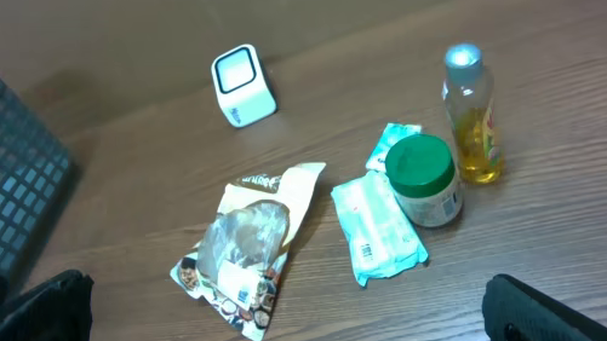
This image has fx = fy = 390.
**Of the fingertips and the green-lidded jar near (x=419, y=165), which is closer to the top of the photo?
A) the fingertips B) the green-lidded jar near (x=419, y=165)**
B) the green-lidded jar near (x=419, y=165)

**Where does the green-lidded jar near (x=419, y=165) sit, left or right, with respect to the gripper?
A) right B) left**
A) right

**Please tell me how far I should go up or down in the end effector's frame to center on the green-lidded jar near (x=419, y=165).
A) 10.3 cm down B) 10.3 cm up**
A) 10.3 cm down

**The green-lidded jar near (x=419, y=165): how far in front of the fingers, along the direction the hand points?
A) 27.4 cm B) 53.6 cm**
A) 27.4 cm

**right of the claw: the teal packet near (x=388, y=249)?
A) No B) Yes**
B) Yes

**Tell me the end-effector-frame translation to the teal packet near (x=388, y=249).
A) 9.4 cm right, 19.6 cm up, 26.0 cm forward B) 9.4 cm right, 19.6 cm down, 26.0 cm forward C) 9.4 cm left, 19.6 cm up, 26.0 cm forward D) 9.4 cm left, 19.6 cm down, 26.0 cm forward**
B) 9.4 cm right, 19.6 cm down, 26.0 cm forward

